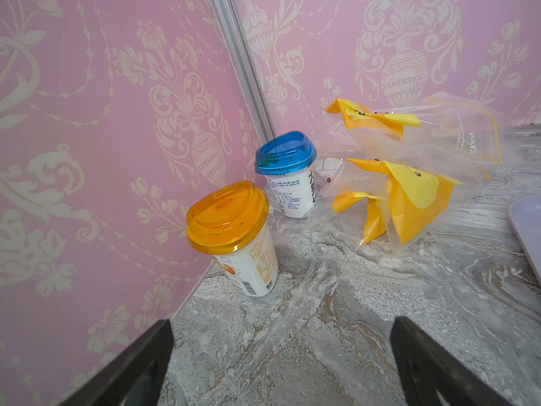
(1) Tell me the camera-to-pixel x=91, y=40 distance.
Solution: ~0.290 m
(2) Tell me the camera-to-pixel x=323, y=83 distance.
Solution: ~0.497 m
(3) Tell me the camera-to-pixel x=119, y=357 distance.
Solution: ~0.076 m
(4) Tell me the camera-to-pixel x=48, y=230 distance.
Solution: ~0.255 m
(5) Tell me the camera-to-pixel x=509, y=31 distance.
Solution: ~0.336 m
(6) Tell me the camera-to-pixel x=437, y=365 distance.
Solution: ~0.067 m
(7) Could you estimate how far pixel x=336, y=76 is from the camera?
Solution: ~0.478 m
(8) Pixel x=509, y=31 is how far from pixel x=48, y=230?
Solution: ~0.680 m
